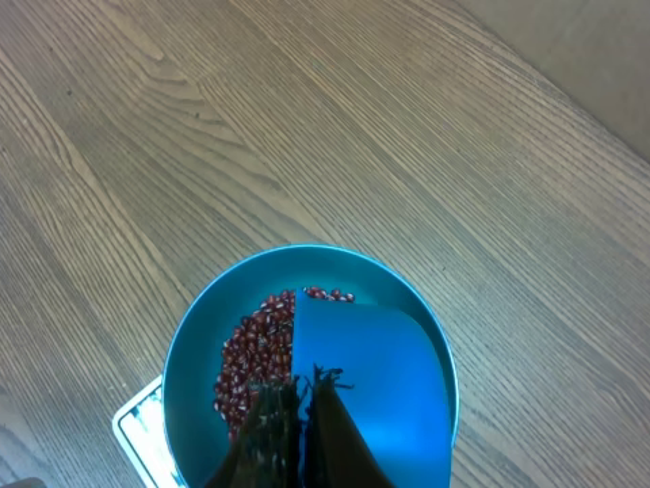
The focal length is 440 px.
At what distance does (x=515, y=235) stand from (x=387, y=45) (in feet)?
0.71

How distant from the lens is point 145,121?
410 millimetres

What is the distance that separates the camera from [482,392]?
0.34 meters

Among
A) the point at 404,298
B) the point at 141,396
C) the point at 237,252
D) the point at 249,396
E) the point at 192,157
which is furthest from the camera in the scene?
the point at 192,157

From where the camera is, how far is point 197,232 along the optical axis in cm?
38.0

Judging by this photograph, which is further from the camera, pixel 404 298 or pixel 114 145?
pixel 114 145

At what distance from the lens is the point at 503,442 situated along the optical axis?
1.086 feet

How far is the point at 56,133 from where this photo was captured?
16.08 inches

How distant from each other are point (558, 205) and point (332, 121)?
21.0 cm

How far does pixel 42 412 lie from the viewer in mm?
343

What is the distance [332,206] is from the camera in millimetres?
384

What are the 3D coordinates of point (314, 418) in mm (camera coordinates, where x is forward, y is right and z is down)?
(75, -2, 30)

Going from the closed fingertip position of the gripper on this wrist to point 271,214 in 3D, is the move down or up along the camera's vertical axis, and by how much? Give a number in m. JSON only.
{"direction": "up", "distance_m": 0.060}

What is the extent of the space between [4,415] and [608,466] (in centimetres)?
46.6

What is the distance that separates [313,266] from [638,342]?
0.871 ft

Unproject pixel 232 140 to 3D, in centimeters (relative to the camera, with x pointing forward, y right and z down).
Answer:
(40.2, -8.6, -9.6)

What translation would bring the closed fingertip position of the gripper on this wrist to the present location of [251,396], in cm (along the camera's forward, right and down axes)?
(19.8, -4.6, 6.8)

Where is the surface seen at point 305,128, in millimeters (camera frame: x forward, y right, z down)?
(404, -18, -107)

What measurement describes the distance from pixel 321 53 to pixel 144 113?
0.18m

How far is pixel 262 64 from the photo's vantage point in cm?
42.4

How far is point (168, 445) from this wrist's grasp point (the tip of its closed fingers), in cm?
18.3

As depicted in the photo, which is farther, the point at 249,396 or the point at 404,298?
the point at 249,396

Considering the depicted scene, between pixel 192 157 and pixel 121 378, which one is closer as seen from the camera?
pixel 121 378

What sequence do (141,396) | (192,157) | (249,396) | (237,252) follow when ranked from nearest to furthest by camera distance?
(249,396) < (141,396) < (237,252) < (192,157)

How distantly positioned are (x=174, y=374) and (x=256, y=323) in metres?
0.07

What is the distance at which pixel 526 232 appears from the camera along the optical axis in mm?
373

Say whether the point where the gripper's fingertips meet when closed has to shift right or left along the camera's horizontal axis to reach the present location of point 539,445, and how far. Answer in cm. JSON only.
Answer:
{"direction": "right", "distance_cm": 16.3}
